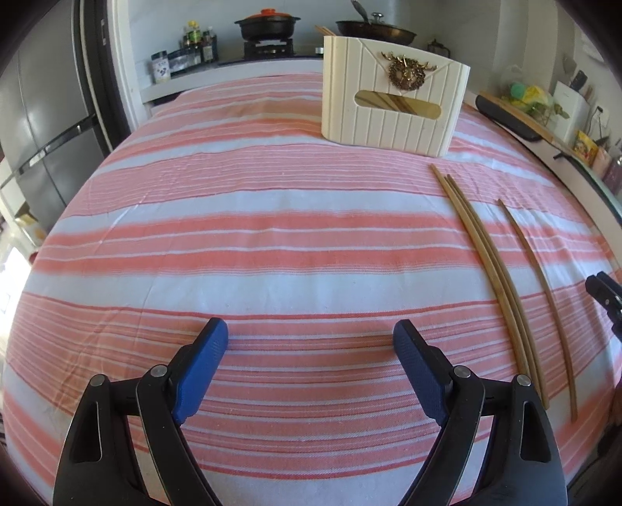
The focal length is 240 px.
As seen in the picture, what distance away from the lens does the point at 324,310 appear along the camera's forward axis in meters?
0.12

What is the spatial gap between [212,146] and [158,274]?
0.18 m

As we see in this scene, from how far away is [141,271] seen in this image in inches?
5.35

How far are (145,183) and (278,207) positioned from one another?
0.16 metres

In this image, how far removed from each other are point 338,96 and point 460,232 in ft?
0.57

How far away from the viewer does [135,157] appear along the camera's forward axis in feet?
0.80

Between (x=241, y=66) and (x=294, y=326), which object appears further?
(x=241, y=66)

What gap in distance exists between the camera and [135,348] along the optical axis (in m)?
0.10

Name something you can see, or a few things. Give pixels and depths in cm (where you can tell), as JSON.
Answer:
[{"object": "cream ribbed utensil holder", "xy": [393, 101], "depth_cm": 19.9}, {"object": "striped tablecloth", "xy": [271, 233], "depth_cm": 15.8}, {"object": "single chopstick", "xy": [549, 295]}]

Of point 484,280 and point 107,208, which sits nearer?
point 484,280

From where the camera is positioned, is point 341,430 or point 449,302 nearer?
point 341,430

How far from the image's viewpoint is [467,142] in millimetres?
287

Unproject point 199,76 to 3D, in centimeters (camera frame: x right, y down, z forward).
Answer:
(-31.7, -52.3, 49.1)

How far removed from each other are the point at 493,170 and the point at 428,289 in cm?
25.1

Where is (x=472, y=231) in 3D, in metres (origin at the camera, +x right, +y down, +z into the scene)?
(0.134, -0.021, 0.163)

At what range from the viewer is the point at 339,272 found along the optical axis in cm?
14.0

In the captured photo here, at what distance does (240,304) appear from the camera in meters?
0.12

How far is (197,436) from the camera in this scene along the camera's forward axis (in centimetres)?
7.9
